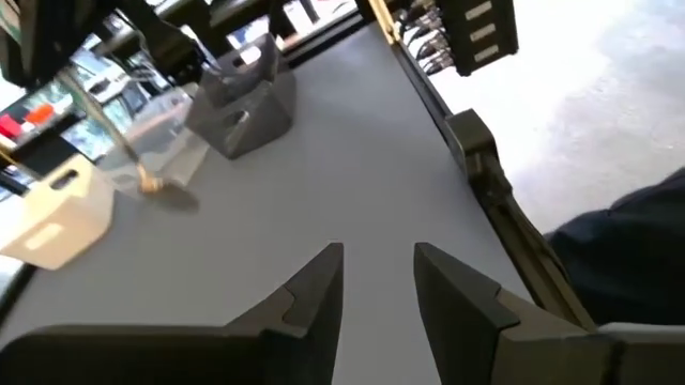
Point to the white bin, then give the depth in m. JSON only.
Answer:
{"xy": [56, 212], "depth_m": 0.526}

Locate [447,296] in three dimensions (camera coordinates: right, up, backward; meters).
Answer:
(0.023, -0.023, -0.079)

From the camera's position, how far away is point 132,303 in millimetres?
424

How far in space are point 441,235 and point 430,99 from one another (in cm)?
18.6

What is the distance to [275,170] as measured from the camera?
461 millimetres

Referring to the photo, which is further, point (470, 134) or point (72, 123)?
point (72, 123)

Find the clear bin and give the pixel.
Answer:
[161,135]

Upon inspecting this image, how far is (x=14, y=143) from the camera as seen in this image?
2047 millimetres

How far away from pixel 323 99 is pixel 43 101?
3212mm

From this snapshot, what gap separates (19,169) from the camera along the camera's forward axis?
2.12 metres

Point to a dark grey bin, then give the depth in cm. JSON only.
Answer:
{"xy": [246, 105], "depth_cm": 47.3}

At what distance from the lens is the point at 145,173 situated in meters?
0.51

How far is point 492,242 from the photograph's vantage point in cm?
26.3

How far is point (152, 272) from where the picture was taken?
445 mm

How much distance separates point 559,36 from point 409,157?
1.68 metres

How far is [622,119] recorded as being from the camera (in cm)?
117.7

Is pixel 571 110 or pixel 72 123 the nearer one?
pixel 571 110

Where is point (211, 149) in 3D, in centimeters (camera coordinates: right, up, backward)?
(-22.9, 8.0, -59.0)

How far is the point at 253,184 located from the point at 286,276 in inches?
6.80

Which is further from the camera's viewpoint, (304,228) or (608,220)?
(608,220)
